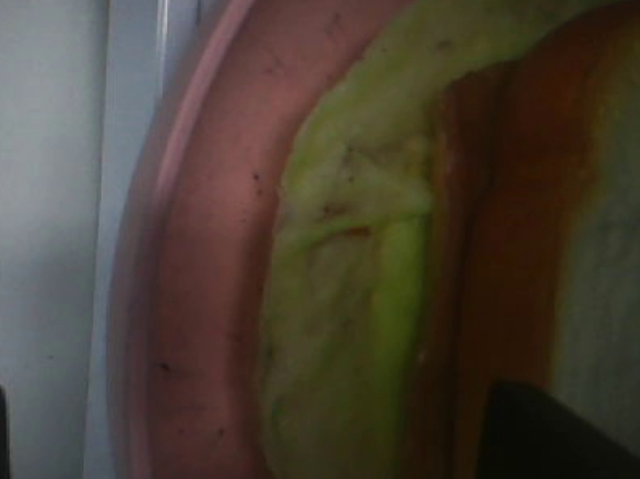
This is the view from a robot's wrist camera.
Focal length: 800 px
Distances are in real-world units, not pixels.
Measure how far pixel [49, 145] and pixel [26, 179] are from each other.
10 millimetres
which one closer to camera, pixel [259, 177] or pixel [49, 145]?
pixel [259, 177]
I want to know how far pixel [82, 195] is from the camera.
201 millimetres
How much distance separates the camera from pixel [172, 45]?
156 millimetres
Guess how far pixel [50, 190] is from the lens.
197 millimetres
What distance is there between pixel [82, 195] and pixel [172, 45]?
62 millimetres
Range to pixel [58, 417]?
205 millimetres
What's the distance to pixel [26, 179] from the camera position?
193 millimetres
